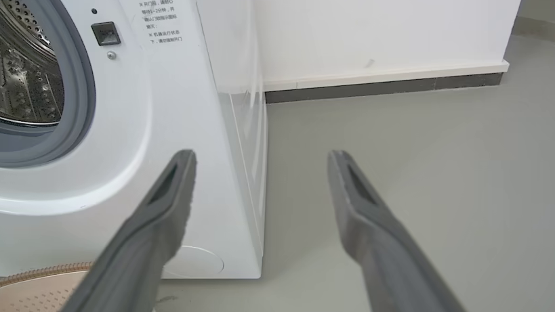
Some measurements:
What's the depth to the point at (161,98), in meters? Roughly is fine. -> 0.34 meters.
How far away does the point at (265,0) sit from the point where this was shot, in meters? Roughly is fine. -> 0.85 meters.
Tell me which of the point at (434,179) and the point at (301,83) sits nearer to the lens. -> The point at (434,179).
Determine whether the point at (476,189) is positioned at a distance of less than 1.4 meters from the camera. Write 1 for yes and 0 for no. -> 1
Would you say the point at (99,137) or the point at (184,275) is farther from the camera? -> The point at (184,275).
